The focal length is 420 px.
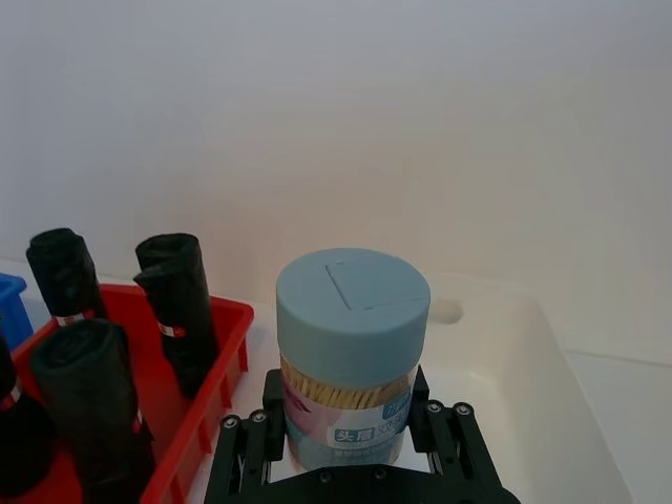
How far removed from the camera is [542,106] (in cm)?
35.0

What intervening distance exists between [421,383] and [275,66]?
0.330 metres

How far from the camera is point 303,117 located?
0.398 metres

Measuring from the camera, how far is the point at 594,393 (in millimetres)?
432

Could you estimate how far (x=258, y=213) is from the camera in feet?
1.530

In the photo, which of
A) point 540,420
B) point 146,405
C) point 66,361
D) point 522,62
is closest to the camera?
point 66,361

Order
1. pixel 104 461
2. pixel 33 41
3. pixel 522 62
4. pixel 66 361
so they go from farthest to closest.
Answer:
1. pixel 33 41
2. pixel 522 62
3. pixel 104 461
4. pixel 66 361

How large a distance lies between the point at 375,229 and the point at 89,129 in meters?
0.332

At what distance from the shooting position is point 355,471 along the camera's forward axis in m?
0.107

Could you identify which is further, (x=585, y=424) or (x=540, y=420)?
(x=540, y=420)

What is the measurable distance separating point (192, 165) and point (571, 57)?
37.1 centimetres

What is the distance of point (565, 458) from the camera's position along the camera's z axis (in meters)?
0.278

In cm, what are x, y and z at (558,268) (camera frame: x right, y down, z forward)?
(23.0, 1.6, 42.4)

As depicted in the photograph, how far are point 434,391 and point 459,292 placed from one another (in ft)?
0.335

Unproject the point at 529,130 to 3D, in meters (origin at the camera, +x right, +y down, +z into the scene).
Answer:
(0.172, -0.108, 0.362)

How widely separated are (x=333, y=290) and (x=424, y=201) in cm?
32.3

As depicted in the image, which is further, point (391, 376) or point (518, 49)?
point (518, 49)

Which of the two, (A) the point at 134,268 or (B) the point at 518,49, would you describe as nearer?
(B) the point at 518,49

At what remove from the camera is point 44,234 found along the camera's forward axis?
12.88 inches

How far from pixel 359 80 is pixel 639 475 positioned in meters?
0.424

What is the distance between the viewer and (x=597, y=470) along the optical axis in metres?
0.242

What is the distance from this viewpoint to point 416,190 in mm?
414

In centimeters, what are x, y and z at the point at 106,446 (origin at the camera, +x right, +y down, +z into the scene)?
(-13.7, 11.7, 24.7)
